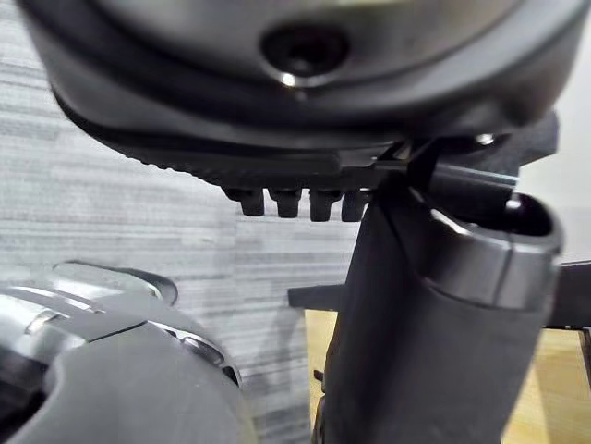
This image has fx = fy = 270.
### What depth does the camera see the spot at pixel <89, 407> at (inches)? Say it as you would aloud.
four inches

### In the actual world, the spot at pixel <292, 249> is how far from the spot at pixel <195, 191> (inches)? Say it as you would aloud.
eleven inches

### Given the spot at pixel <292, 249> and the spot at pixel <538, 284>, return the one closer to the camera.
the spot at pixel <538, 284>

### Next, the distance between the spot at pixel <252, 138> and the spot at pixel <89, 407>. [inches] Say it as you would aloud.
five inches

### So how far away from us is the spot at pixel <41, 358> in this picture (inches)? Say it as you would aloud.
six inches

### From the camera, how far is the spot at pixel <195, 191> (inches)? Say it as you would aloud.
twenty-five inches

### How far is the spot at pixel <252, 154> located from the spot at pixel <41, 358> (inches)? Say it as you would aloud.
seven inches

